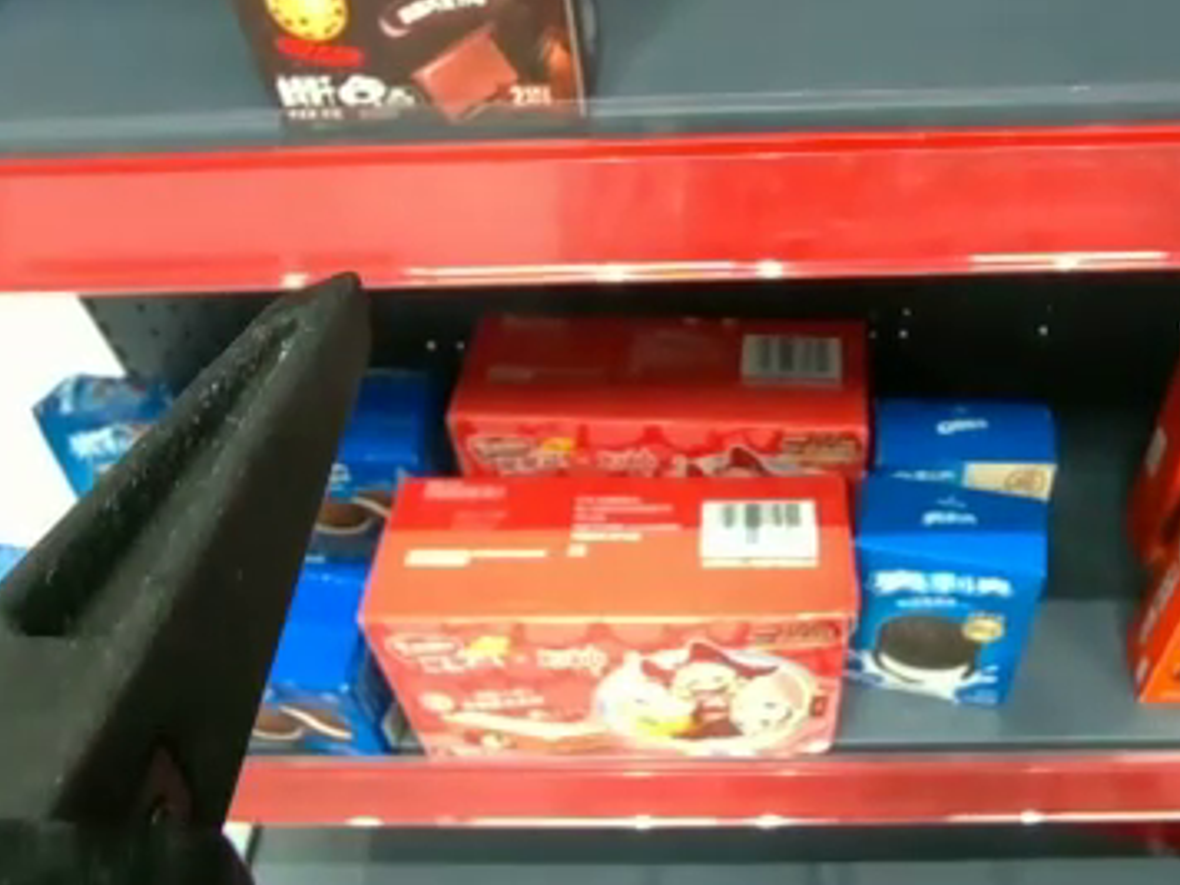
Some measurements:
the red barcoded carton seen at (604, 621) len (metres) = 0.23
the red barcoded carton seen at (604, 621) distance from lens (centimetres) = 50
